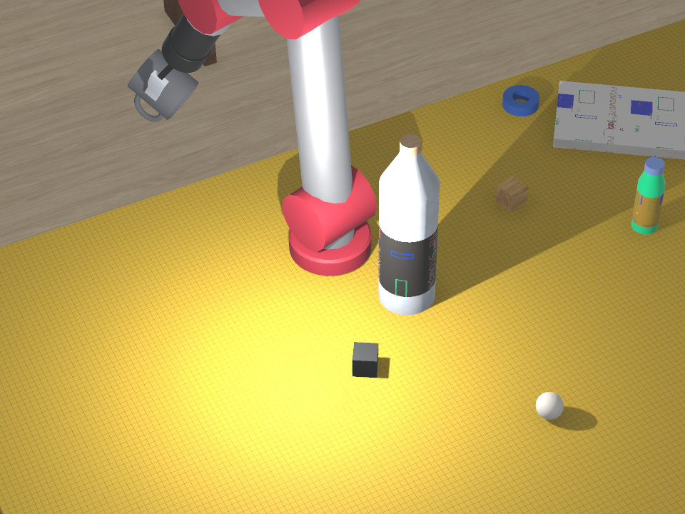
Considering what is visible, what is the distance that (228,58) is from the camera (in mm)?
4089

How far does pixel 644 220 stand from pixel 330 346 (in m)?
0.556

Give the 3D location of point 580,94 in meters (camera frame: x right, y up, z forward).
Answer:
(0.418, 0.285, 2.749)

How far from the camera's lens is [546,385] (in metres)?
2.295

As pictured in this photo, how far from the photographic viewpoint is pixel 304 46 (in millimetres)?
2207

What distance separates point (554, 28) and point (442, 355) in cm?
202.0

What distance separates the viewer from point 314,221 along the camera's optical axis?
2.390 metres

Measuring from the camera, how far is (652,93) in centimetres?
274.9

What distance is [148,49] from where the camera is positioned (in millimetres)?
4119

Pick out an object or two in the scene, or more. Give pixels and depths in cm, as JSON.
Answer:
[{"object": "mug", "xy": [169, 93], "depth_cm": 262.1}, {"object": "bottle", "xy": [649, 197], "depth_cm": 246.6}]

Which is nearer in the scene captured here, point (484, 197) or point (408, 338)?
point (408, 338)

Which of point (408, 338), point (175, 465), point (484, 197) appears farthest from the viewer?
point (484, 197)

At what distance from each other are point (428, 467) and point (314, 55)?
1.972ft

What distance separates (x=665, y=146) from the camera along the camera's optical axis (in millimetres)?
2646

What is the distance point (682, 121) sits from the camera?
2.693m

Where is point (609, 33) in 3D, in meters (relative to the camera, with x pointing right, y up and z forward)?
(0.708, 0.592, 4.148)

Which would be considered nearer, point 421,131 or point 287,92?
point 421,131

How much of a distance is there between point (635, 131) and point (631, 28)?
1560 mm
